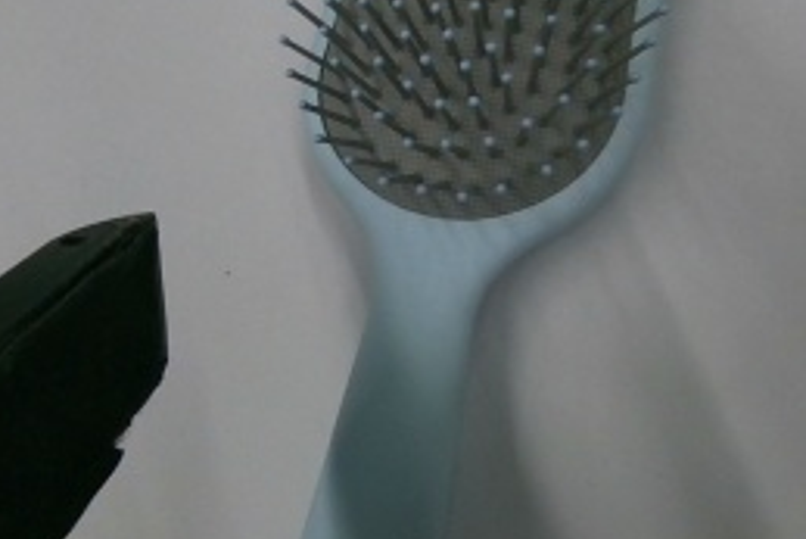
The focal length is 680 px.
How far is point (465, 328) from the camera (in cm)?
12.5
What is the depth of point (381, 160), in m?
0.127
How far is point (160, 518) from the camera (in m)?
0.140
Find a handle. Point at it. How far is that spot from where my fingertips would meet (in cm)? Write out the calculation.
Where the fingertips would meet: pixel (479, 223), depth ≈ 11.2 cm
Handle: pixel (378, 518), depth ≈ 11.2 cm
Ahead = object depth - fingertip depth = 11.2 - 11.2 = 0.0 cm
Right of the fingertips ≈ -1.7 cm
Down from the fingertips ≈ 4.9 cm
Straight-line distance = √(ahead² + right² + down²) = √(0.0² + (-1.7)² + 4.9²) = 5.2 cm
